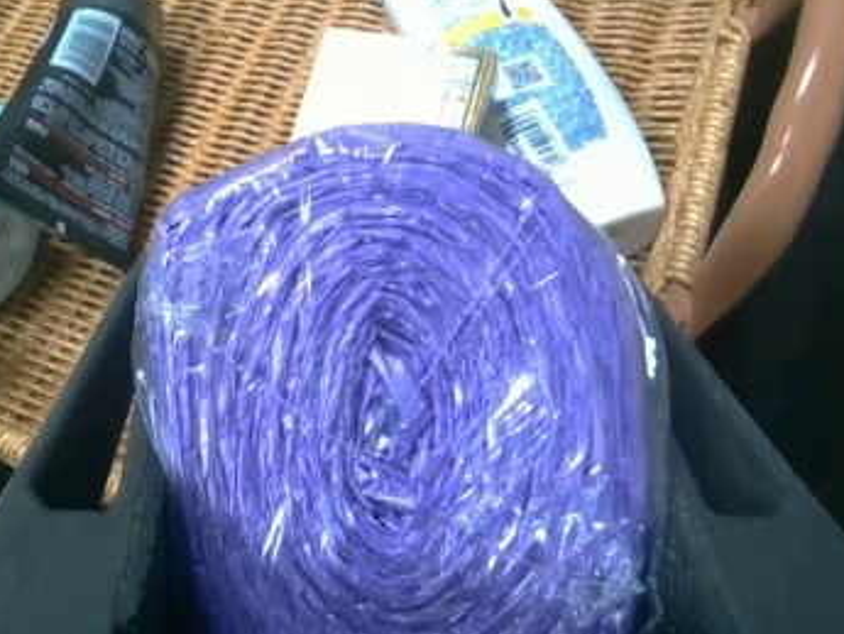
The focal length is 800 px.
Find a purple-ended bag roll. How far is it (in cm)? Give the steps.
Location: (397, 341)
Opposite edges: (148, 422), (649, 422)
Apparent span = 649 - 148 = 501 px
Real span ≈ 5.2 cm
Depth = focal length · real span / apparent span = 800 · 5.2 / 501 = 8.3 cm
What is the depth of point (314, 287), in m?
0.085
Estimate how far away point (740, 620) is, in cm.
6.8
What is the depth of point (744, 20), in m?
0.248
